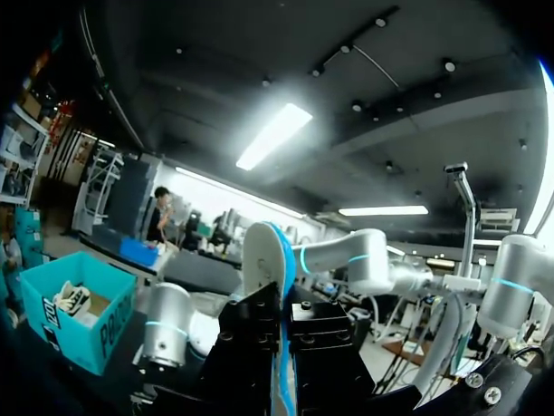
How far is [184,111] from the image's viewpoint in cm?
277.4

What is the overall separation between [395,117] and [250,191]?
3.527 m

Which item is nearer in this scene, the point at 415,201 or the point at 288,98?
the point at 288,98

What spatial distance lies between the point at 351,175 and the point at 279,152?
137.4cm

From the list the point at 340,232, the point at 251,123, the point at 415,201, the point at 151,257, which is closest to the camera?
the point at 151,257

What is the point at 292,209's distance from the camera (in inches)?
187.61

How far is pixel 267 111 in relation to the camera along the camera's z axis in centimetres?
245.8

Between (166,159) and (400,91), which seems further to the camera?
(166,159)

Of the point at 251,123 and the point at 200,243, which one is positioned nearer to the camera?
the point at 251,123

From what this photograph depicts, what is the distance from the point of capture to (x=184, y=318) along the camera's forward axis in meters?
0.338

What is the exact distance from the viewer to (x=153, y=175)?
5.221 feet

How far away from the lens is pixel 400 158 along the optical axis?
2.350m

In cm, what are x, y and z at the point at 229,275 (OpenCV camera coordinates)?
(-52.4, 72.9, 196.3)

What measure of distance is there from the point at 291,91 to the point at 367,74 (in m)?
0.934

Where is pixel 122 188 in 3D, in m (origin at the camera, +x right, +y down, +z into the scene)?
(-1.521, -0.215, 1.424)

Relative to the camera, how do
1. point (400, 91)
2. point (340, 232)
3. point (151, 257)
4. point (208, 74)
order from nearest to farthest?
point (151, 257) → point (400, 91) → point (208, 74) → point (340, 232)

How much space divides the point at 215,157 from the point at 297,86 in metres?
2.778

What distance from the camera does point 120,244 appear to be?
1.167 metres

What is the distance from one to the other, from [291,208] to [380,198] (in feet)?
7.030

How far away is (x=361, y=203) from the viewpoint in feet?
13.630

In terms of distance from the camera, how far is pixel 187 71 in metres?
1.900

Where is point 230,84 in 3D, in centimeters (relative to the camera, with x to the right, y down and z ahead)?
(-62.1, -162.9, 209.5)

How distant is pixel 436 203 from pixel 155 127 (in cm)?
625.9
